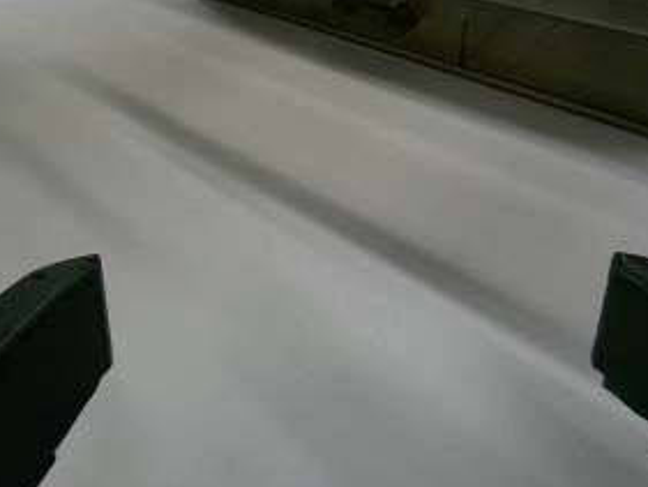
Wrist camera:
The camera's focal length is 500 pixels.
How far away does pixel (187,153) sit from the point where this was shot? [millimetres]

Its depth is about 185 millimeters.

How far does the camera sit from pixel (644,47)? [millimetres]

Its depth is about 146 millimeters.

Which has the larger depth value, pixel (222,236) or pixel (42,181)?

pixel (42,181)

